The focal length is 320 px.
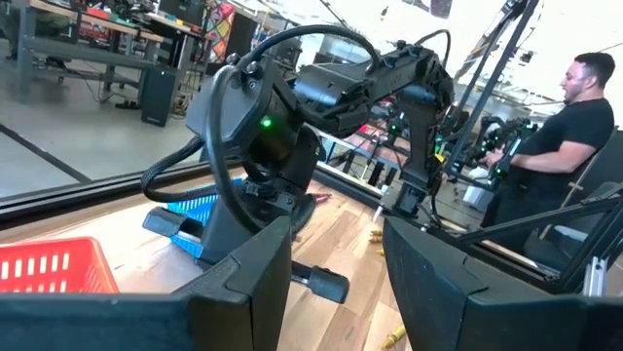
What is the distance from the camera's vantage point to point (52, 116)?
2.635m

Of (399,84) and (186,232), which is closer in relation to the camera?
(186,232)

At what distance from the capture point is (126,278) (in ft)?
1.007

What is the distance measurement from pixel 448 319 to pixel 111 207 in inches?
17.39

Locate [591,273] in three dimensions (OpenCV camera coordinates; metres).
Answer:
(0.549, 0.188, 0.617)

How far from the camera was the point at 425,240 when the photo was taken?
85 mm

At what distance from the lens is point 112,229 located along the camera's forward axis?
36.4cm

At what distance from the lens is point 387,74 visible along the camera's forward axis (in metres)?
0.351

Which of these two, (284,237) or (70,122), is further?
(70,122)

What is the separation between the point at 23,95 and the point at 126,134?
851 mm

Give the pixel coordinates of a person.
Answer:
(565,127)

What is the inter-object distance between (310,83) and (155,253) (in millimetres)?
254

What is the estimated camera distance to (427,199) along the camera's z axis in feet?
2.474

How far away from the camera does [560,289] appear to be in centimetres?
65.6

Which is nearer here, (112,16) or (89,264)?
(89,264)

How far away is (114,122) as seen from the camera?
300.6 centimetres

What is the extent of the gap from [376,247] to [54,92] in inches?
152.60

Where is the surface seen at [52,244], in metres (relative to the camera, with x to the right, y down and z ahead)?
(-0.202, 0.051, 0.241)
